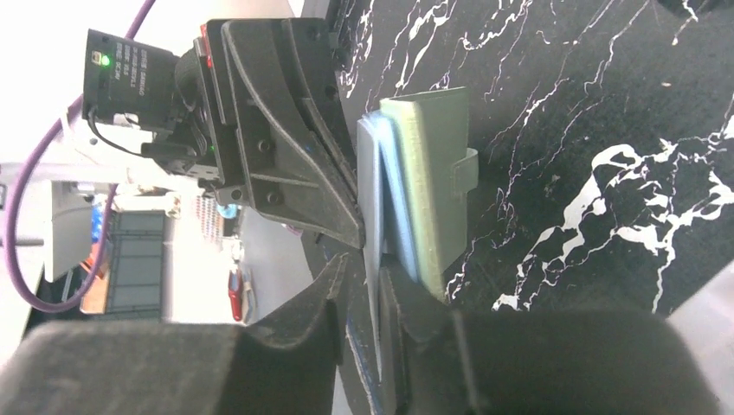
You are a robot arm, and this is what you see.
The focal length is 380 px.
The point at (x=632, y=162) or the point at (x=0, y=290), which one's closer?
Going with the point at (x=632, y=162).

The point at (x=235, y=60) or the point at (x=161, y=317), which one's closer?
Going with the point at (x=235, y=60).

The point at (x=98, y=375) or the point at (x=206, y=238), which one's closer?
Going with the point at (x=98, y=375).

